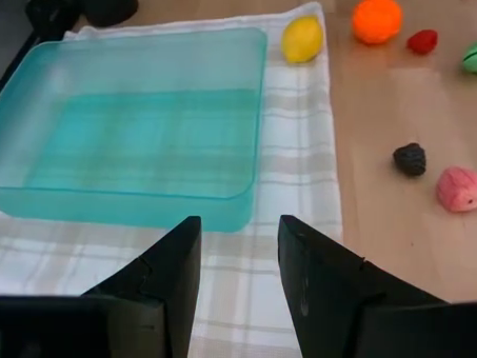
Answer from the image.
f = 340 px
Operator: To extend this photo's scene beyond the teal tupperware, continuing away from the gripper, should I add canvas on the right or left edge?
Robot: Left.
Operator: As a diptych made by cutting this image in two, which panel shows the teal tupperware, left or right?
Robot: Left.
Operator: When packing items in order from the camera's right side to its left side, would the gripper be packed before the lemon?
Robot: No.
Operator: To tap the lemon on the edge farthest from the gripper, which edge should the gripper aim for, right or left as seen by the camera?
Robot: Right.
